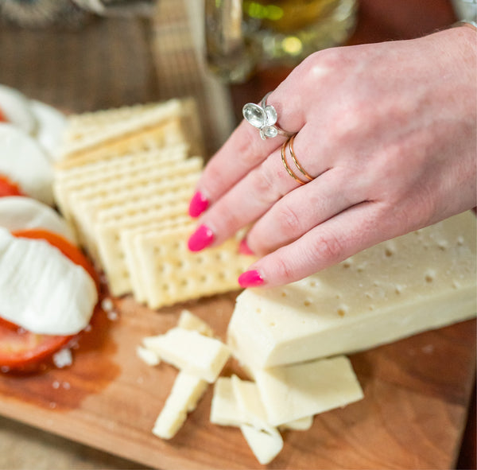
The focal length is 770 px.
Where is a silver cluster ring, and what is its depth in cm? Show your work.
Pixel: (264, 118)
Opposite edges: (247, 102), (290, 136)
Size in the image = sqrt((290 - 247)**2 + (136 - 102)**2) = 55 px
True size ~ 2.1 cm
Distance from the camera = focal length * true size / size in the image = 770 * 2.1 / 55 = 29.4 cm
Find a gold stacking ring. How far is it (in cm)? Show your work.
Pixel: (295, 161)
Opposite edges: (285, 141), (303, 184)
Size in the image = sqrt((303 - 285)**2 + (184 - 141)**2) = 47 px
True size ~ 1.7 cm
Distance from the camera = focal length * true size / size in the image = 770 * 1.7 / 47 = 27.9 cm
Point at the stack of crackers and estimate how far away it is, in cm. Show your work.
Pixel: (141, 202)
Opposite edges: (102, 111), (184, 299)
Size in the image = sqrt((184 - 102)**2 + (299 - 111)**2) = 205 px
True size ~ 9.7 cm
Distance from the camera = focal length * true size / size in the image = 770 * 9.7 / 205 = 36.4 cm
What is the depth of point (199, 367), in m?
0.322
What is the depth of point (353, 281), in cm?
32.4
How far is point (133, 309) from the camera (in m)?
0.358
